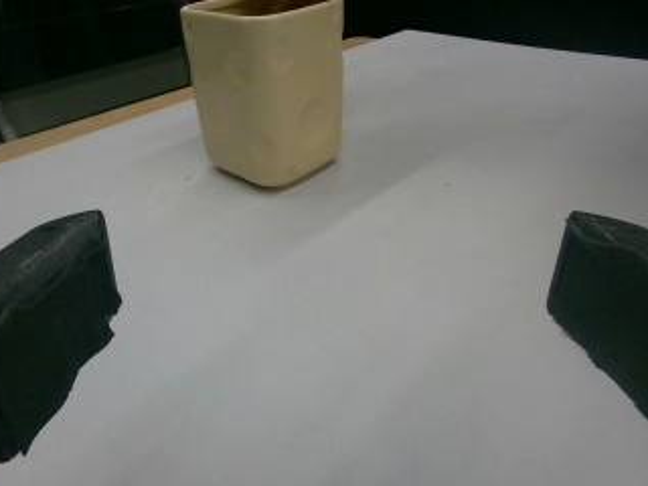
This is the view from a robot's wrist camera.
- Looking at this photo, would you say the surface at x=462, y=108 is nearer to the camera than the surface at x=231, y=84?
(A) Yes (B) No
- (B)
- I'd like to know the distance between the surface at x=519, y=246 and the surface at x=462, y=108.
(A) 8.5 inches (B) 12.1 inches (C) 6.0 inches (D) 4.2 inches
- (A)
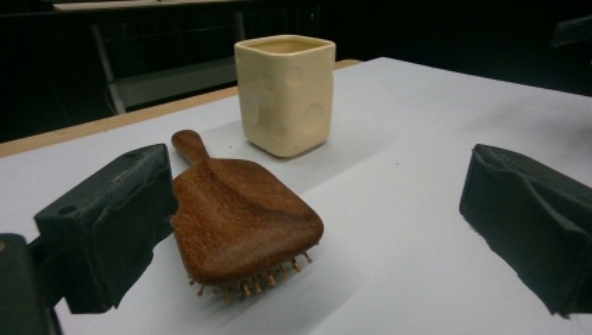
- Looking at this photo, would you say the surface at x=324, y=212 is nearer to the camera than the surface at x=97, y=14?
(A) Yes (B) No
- (A)
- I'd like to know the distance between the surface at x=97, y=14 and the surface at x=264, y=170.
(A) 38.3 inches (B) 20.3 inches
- (A)
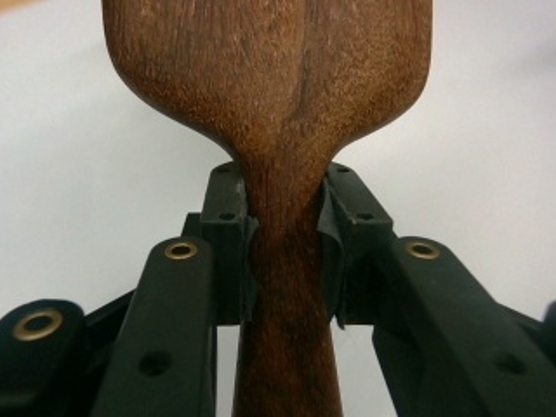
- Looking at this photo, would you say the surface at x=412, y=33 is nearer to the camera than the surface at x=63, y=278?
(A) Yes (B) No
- (A)
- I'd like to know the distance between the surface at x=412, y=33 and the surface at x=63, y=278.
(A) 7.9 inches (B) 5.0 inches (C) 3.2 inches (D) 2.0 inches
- (A)
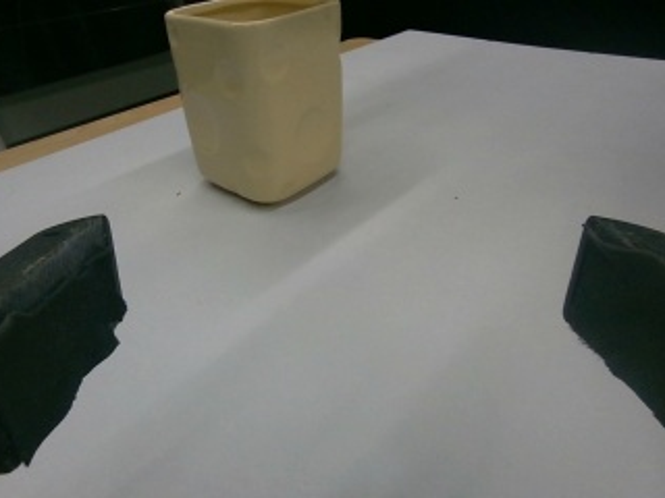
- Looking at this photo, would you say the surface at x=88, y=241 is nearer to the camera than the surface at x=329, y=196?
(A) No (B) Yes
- (B)
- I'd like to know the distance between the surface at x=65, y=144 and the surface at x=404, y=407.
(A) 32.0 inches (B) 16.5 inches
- (B)
